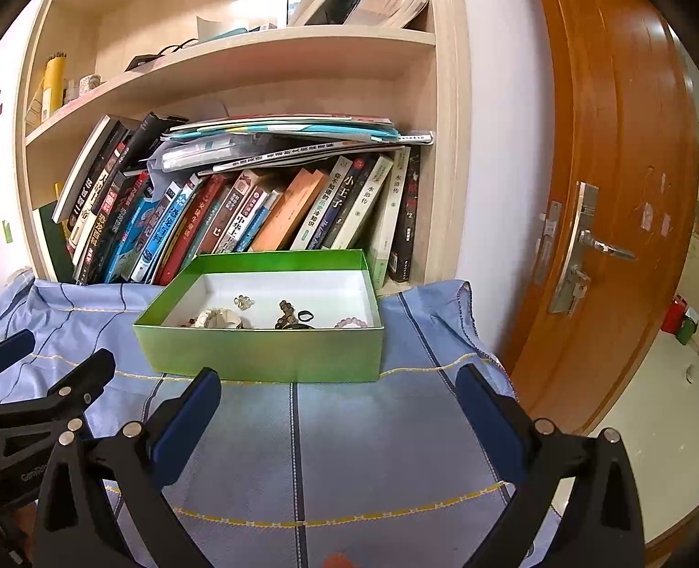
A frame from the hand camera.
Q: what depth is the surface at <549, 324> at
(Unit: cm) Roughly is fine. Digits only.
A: 36
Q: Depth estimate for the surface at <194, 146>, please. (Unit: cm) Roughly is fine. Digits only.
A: 31
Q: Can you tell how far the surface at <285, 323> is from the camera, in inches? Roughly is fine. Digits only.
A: 15
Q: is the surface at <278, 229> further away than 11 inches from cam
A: yes
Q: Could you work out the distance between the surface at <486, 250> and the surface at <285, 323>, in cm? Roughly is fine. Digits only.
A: 36
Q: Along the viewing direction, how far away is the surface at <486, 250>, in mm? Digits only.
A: 456
